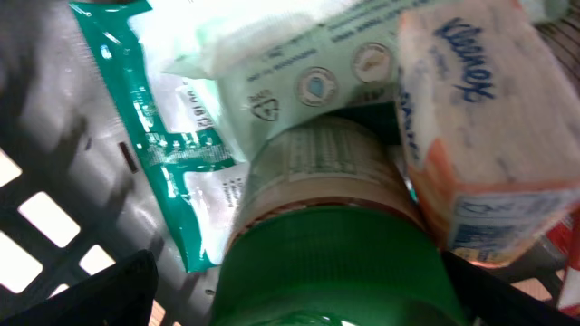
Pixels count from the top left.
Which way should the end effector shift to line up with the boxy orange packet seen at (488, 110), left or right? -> right
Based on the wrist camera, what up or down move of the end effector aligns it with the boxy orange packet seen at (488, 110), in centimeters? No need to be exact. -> up: 6 cm
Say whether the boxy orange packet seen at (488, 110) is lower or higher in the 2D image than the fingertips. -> higher
